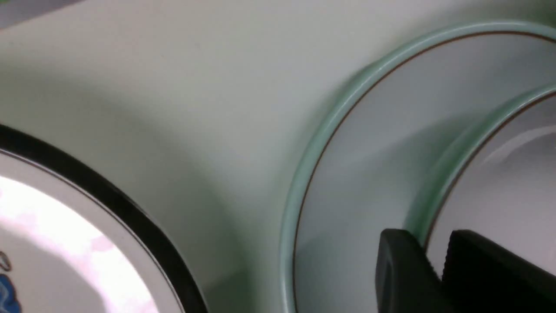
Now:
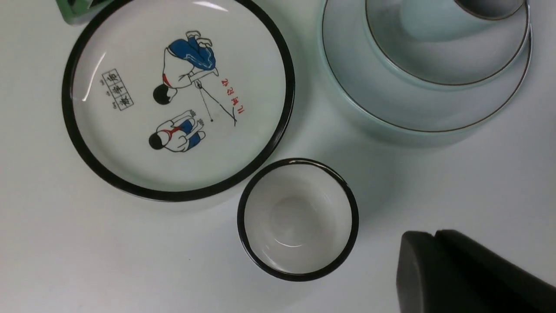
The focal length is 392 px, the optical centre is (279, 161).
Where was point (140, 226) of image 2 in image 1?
out of view
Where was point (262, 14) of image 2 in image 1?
[159, 237]
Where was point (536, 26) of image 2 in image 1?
out of view
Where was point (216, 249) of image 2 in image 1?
out of view
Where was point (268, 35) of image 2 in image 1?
[175, 291]
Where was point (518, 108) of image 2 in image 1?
out of view
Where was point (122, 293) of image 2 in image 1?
out of view
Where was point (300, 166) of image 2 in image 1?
out of view
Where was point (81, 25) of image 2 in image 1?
out of view
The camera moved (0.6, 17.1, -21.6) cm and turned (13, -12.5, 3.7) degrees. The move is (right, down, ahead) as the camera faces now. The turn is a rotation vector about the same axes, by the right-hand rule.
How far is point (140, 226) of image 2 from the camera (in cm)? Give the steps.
Same point in image 1: out of view, so can't triangulate
Depth by eye ≈ 31.9 cm
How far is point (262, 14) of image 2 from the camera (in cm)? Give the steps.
Same point in image 1: (159, 237)
Lens distortion: small
Corrected for the turn = (159, 237) rotated by (-13, 12.5, -3.7) degrees = (251, 335)
Shift in y = 335 - 14 = 321 px
Pixels from centre = 335 - 161 = 174 px
Depth = (focal length × move down - pixels from centre × move ahead) / shift = (392 × 17.1 - 174 × (-21.6)) / 321 = (6703.2 - (-3758.4)) / 321 = 10461.6 / 321 = 32.6 cm
